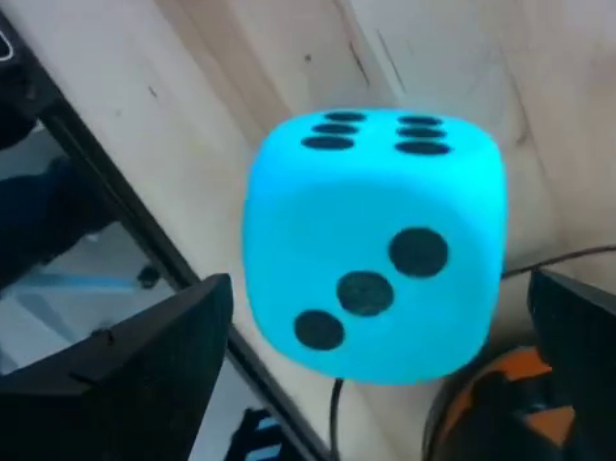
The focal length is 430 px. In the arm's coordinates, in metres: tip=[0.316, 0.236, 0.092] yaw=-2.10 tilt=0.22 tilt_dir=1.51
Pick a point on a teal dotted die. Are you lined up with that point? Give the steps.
Teal dotted die: pixel (373, 246)
Spot straight below the gripper: (399, 262)
Error right in the image ≈ -0.008 m
Error up in the image ≈ 0.004 m
Image right, in the arm's axes = (cos(yaw), sin(yaw)) = (cos(-2.10), sin(-2.10)) = (-0.505, -0.863)
Image up, in the arm's axes = (-sin(yaw), cos(yaw)) = (0.863, -0.505)
Move = error right × image right + error up × image up = -0.008 × (-0.505, -0.863) + 0.004 × (0.863, -0.505) = (0.007, 0.005) m
New position = tip + move = (0.316, 0.236) + (0.007, 0.005) = (0.323, 0.241) m
Distance to move = √(0.007² + 0.005²) = 0.009 m
Lined up (within 0.02 m)? 0.009 < 0.02, so yes
